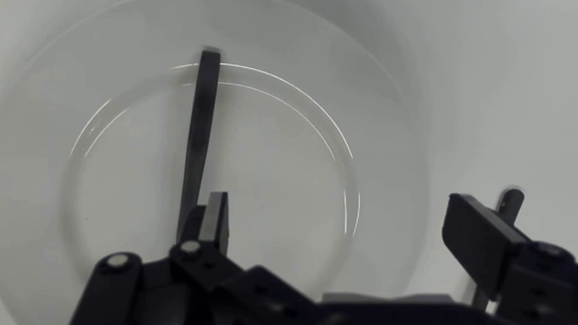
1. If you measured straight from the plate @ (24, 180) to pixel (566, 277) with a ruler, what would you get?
0.240 m
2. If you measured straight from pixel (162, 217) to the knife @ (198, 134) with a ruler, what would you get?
0.061 m
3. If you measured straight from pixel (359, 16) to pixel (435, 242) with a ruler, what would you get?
0.162 m
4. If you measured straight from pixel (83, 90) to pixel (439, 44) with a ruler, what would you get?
0.208 m
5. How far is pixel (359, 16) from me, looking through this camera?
0.236 m
